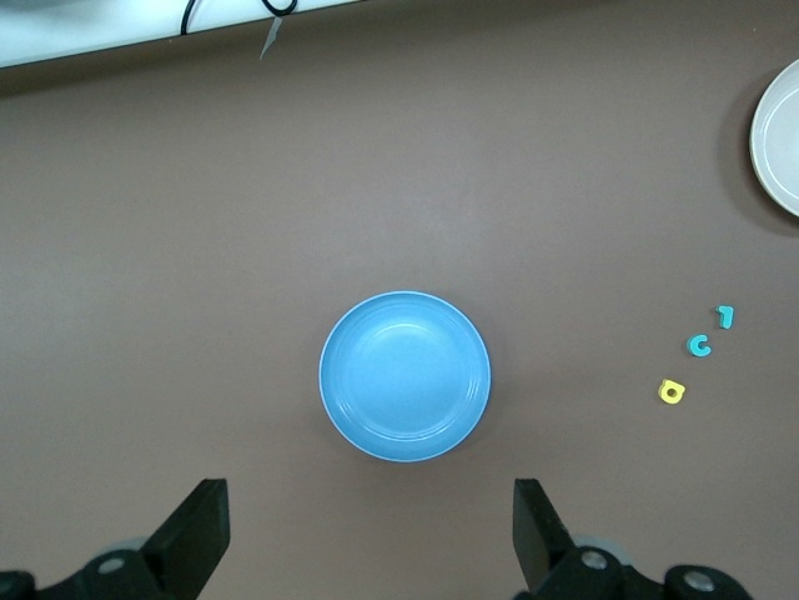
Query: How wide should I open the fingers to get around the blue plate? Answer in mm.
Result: 196 mm.
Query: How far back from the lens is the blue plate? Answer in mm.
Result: 572 mm.
